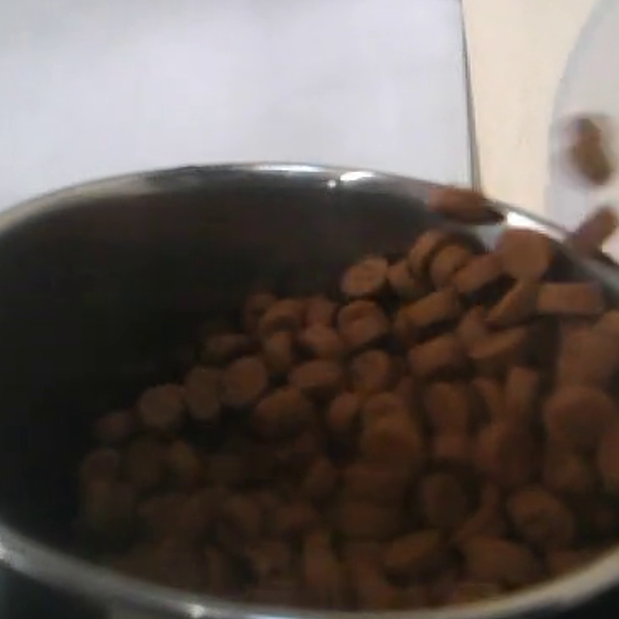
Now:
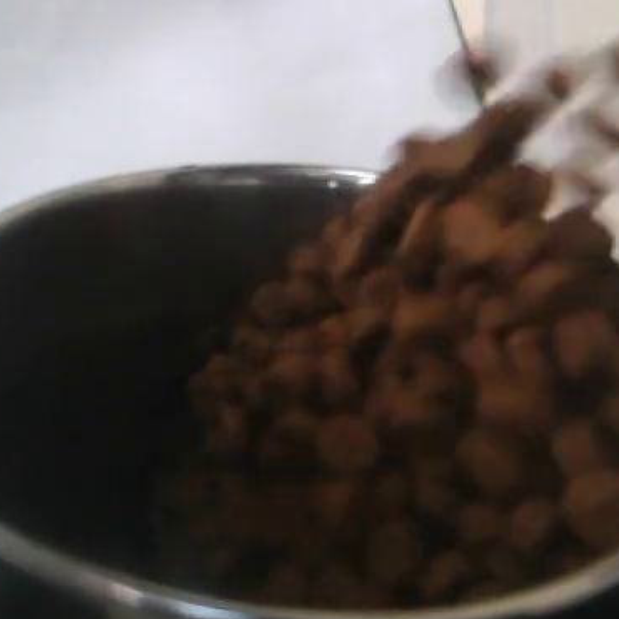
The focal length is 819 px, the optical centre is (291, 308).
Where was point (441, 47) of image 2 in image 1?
[446, 96]
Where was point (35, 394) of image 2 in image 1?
[41, 352]
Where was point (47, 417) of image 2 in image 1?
[46, 378]
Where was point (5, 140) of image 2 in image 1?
[5, 81]
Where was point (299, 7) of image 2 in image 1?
[323, 24]
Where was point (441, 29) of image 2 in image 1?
[450, 79]
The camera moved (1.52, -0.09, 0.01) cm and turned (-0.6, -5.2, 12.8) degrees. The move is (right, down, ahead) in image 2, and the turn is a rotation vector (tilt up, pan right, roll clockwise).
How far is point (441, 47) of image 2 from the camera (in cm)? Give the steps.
In image 1: (446, 96)
Lens distortion: small
Without the rotation = (446, 96) rotated by (0.6, 5.2, -12.8) degrees = (471, 45)
Shift in x = 471 − 441 = 30 px
Pixels from centre = 471 − 291 = 180 px
Depth = (focal length × move right − pixels from centre × move ahead) / shift = (819 × 1.52 − 180 × 0.01) / 30 = (1244.88 − 1.8) / 30 = 1243.08 / 30 = 41.4 cm
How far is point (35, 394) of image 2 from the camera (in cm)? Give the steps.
In image 1: (41, 352)
Lens distortion: small
Without the rotation = (41, 352) rotated by (0.6, 5.2, -12.8) degrees = (134, 387)
Shift in x = 134 − 35 = 99 px
Pixels from centre = 134 − 291 = -157 px
Depth = (focal length × move right − pixels from centre × move ahead) / shift = (819 × 1.52 − (-157) × 0.01) / 99 = (1244.88 − (-1.57)) / 99 = 1246.45 / 99 = 12.6 cm
